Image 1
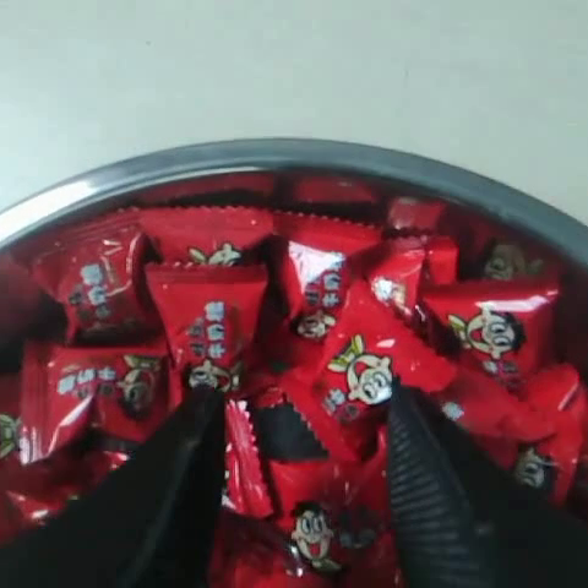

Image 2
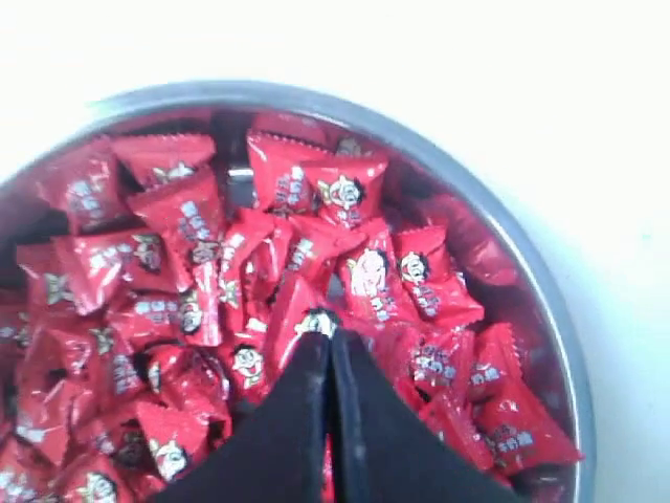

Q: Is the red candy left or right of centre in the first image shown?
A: Left
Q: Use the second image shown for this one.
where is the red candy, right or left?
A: Left
